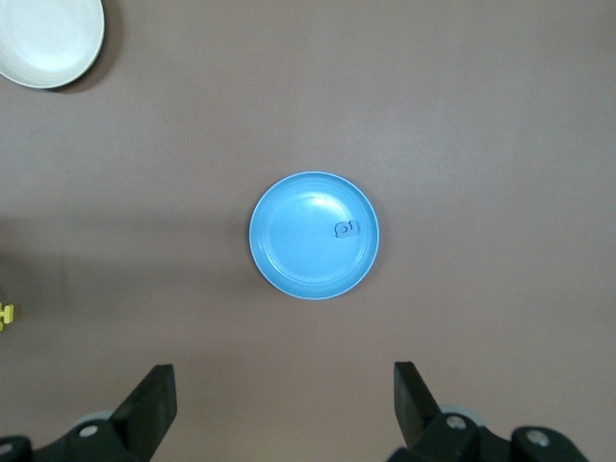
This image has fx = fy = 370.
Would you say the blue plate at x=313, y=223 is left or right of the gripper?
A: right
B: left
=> A: right
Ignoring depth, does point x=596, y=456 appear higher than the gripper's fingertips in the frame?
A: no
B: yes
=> A: no
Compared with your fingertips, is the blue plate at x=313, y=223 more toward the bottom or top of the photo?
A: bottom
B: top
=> B: top
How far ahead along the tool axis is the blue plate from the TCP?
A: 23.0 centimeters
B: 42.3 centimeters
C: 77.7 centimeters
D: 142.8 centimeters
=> B: 42.3 centimeters
